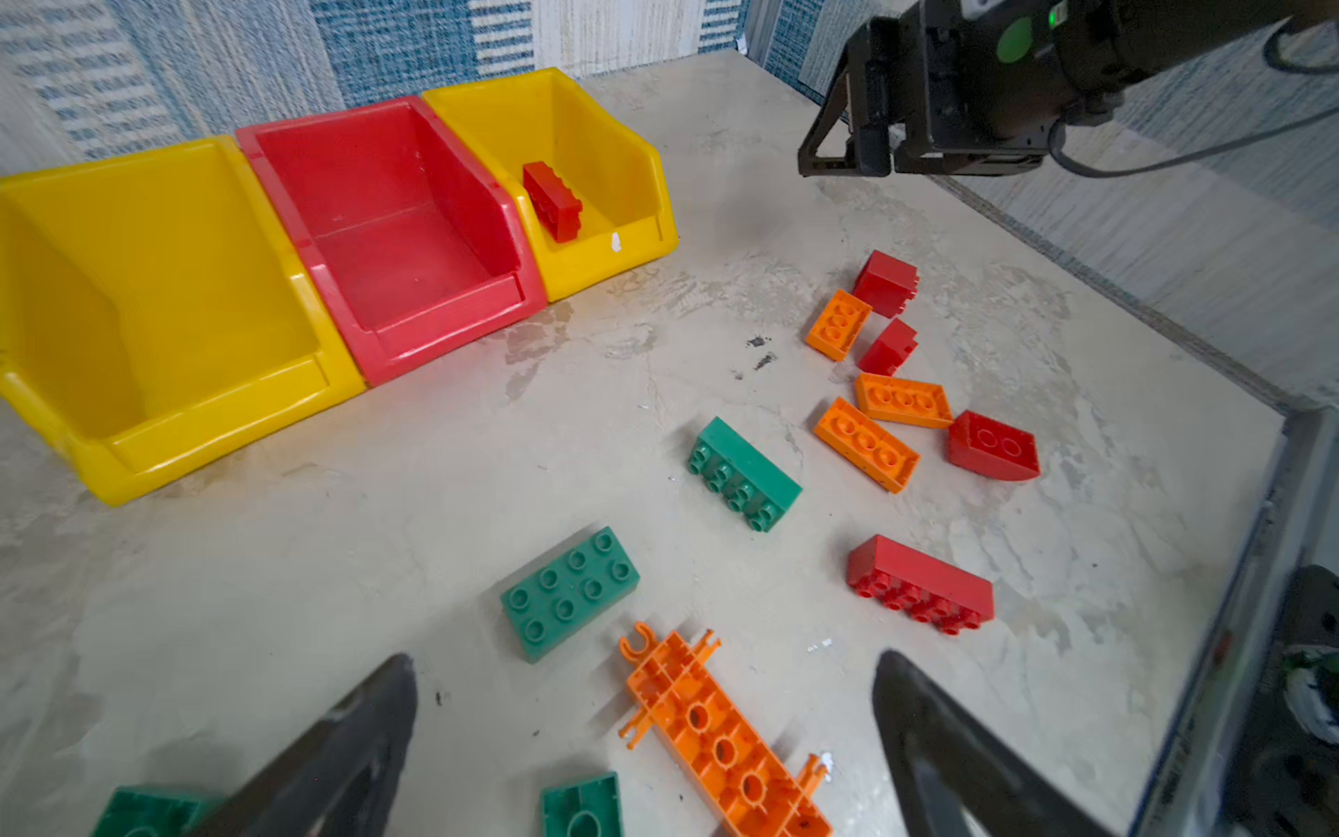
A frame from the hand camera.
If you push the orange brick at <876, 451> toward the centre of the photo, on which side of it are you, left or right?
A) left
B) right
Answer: B
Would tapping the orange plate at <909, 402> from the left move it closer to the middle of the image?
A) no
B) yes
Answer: A
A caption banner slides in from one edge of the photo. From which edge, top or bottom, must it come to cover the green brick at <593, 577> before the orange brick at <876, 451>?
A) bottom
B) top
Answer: A
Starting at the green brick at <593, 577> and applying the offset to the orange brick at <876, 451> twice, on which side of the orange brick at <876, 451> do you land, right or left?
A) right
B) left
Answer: A
